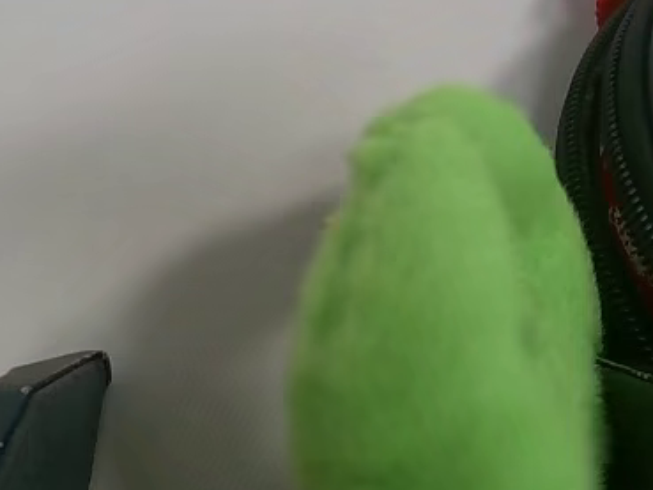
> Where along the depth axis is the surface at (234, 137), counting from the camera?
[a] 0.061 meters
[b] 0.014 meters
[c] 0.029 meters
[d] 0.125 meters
[d]
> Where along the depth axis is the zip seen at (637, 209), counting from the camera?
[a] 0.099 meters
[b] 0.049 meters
[a]
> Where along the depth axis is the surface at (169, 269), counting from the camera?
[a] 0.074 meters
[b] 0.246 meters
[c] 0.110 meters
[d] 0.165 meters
[c]
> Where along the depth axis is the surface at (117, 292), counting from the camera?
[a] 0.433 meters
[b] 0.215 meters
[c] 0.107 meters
[c]
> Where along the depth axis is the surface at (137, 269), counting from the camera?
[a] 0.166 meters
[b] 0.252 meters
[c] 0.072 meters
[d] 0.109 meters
[d]
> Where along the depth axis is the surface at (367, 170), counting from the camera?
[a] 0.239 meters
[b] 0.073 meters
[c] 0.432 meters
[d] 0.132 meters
[b]
